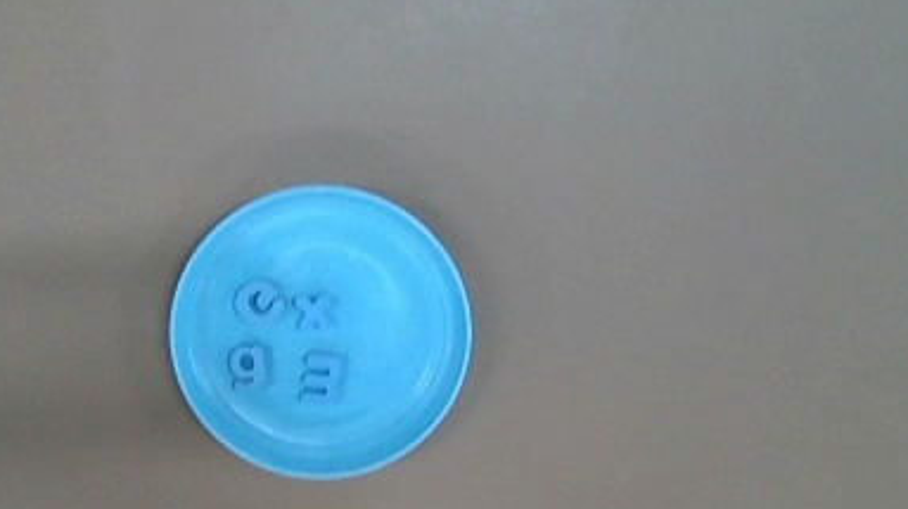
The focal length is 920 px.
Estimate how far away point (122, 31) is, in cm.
57.9
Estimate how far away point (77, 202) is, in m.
0.604
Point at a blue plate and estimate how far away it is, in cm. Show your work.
Pixel: (321, 316)
Endpoints: (171, 331), (470, 331)
Size in the image = 470 − 171 = 299 px
True size ≈ 19.7 cm
Depth = focal length × true size ÷ size in the image = 920 × 19.7 ÷ 299 = 60.6 cm
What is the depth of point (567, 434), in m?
0.647
